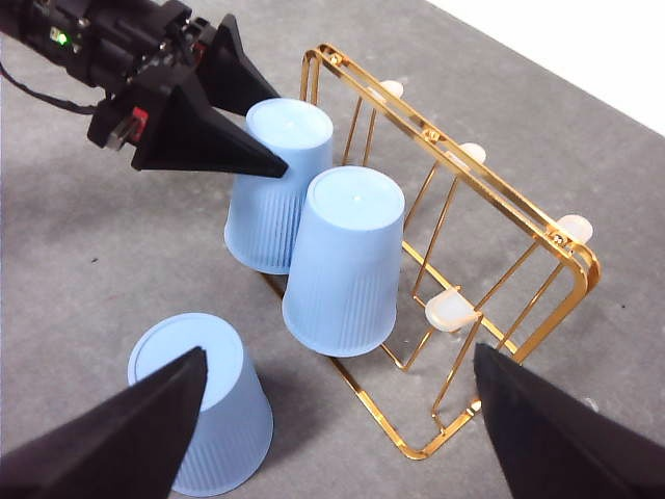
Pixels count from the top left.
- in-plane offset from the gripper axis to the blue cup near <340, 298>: 1 mm left, 59 mm down
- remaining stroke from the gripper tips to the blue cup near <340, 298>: 149 mm
